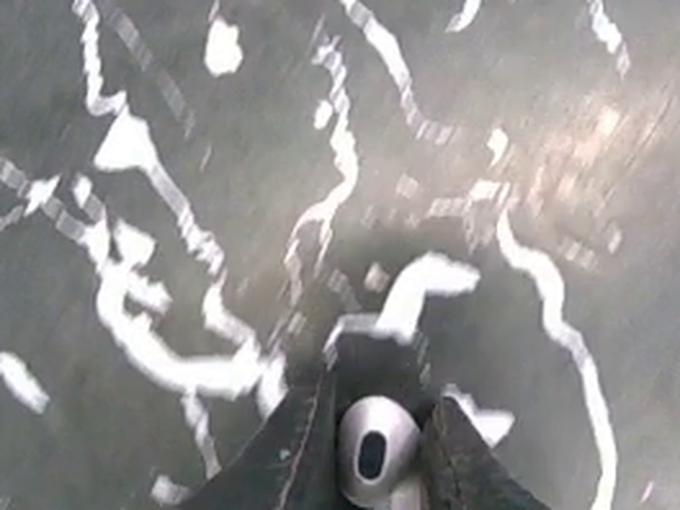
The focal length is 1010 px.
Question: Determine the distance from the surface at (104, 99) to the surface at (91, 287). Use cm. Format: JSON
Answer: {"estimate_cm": 2.9}

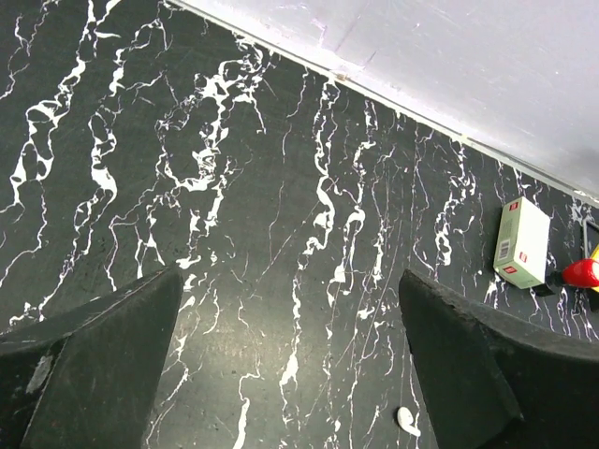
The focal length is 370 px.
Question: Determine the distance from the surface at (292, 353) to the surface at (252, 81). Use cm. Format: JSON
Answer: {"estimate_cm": 30.1}

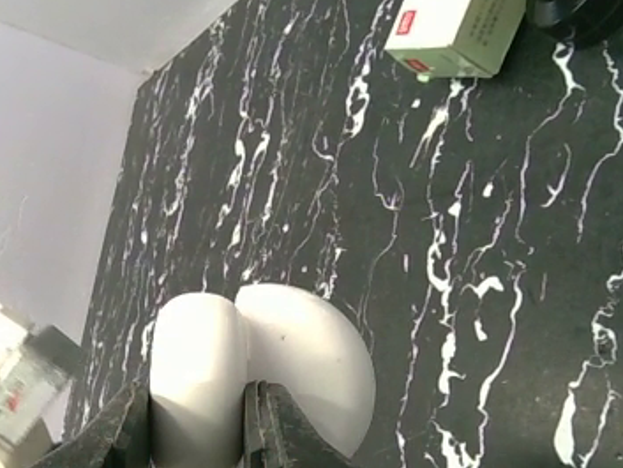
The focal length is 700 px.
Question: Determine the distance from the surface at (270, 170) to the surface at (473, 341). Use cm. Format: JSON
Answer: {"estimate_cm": 26.8}

